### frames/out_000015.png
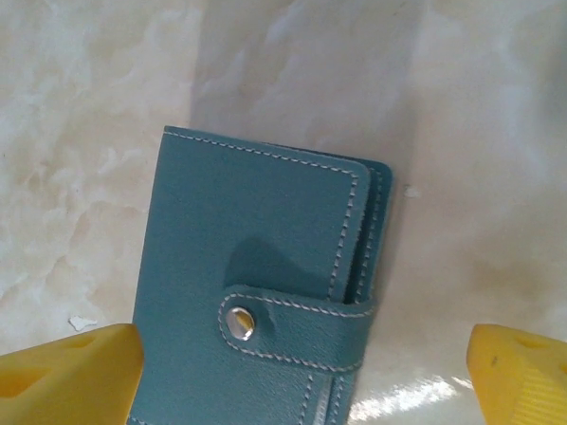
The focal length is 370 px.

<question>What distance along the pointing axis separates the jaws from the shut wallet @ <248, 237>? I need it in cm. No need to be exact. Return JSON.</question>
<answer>{"answer_cm": 3}</answer>
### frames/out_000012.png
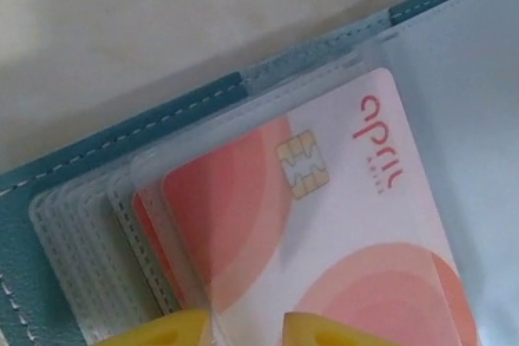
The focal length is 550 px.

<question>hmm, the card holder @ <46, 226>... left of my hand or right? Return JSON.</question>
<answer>{"answer": "left"}</answer>
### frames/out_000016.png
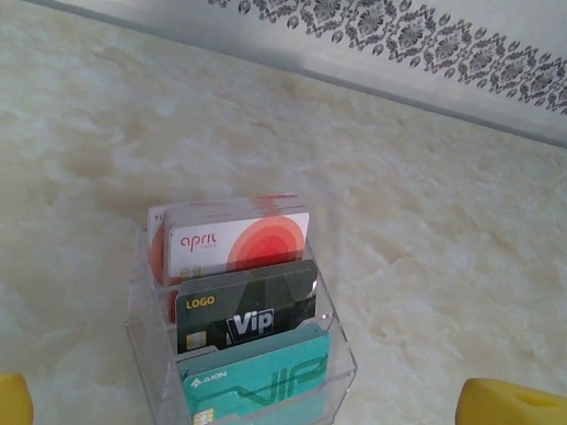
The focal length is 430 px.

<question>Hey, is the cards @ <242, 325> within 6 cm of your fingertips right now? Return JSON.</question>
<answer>{"answer": false}</answer>
